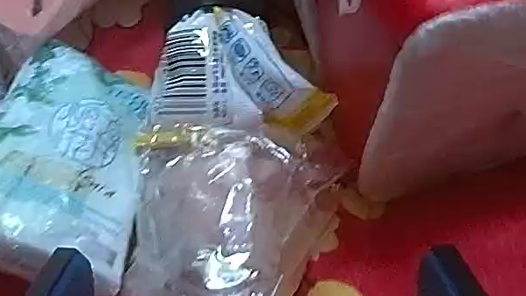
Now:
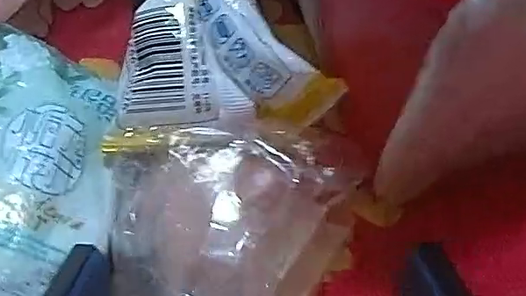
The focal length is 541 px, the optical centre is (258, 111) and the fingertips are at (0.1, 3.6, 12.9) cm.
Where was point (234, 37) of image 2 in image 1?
[249, 57]
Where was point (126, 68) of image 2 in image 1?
[157, 78]
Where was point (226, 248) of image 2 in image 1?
[238, 224]
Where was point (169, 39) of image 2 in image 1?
[195, 55]
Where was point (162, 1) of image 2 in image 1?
[190, 24]
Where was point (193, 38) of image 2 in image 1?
[215, 56]
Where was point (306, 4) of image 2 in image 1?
[309, 33]
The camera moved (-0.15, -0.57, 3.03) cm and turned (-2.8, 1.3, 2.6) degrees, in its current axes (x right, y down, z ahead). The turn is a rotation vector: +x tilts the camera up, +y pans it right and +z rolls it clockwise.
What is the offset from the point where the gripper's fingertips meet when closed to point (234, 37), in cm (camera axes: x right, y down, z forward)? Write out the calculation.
In image 1: (249, 57)
Lens distortion: small
Without the rotation = (249, 57) rotated by (2.8, -1.3, -2.6) degrees = (234, 31)
Shift in y = 31 − 37 = -6 px, too small to triangulate
Depth ≈ 13.4 cm
Right of the camera = (x − centre x) × depth ÷ focal length = (234 − 258) × 13.4 ÷ 541 = -0.6 cm
Down from the camera = (y − centre y) × depth ÷ focal length = (37 − 111) × 13.4 ÷ 541 = -1.8 cm
From the fingertips = (right, down, depth) − fingertips = (-0.6, -1.8, 13.4) − (0.1, 3.6, 12.9) = (-0.7, -5.4, 0.5) cm
If I closed now, would that point be between the fingertips? no
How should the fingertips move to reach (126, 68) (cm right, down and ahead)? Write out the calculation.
In image 1: (157, 78)
Lens distortion: too large to triangulate
Depth ≈ 14.1 cm
Right of the camera = (x − centre x) × depth ÷ focal length = (126 − 258) × 14.1 ÷ 541 = -3.4 cm
Down from the camera = (y − centre y) × depth ÷ focal length = (68 − 111) × 14.1 ÷ 541 = -1.1 cm
From the fingertips = (right, down, depth) − fingertips = (-3.4, -1.1, 14.1) − (0.1, 3.6, 12.9) = (-3.5, -4.7, 1.2) cm
If I closed now, would that point be between the fingertips? no
